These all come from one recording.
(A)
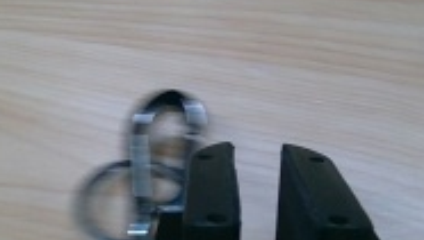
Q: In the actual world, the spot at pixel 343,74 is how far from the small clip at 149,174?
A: around 6.4 centimeters
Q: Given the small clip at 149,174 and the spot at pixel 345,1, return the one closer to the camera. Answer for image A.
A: the small clip at 149,174
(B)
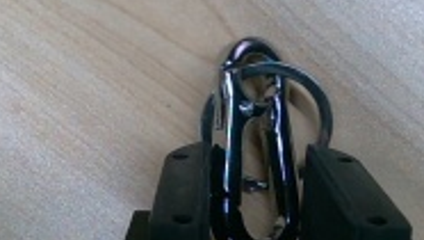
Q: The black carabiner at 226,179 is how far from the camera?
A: around 9.7 centimeters
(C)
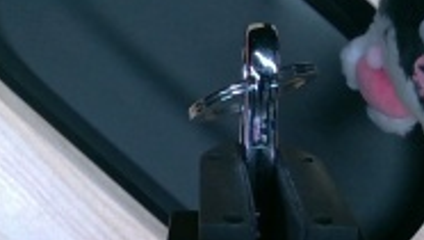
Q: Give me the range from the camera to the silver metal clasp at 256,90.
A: around 10.0 centimeters
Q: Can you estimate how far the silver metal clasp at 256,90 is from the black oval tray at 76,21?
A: around 21.5 centimeters
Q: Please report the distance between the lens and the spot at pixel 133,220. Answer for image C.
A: around 28.0 centimeters
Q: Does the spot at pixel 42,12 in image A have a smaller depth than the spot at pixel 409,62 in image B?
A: no
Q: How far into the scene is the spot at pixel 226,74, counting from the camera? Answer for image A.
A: around 15.5 centimeters
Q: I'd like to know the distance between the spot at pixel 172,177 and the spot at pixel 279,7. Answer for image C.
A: around 11.4 centimeters
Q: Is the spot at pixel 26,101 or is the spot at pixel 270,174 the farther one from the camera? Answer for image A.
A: the spot at pixel 26,101
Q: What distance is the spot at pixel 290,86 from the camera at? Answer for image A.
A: around 14.9 centimeters
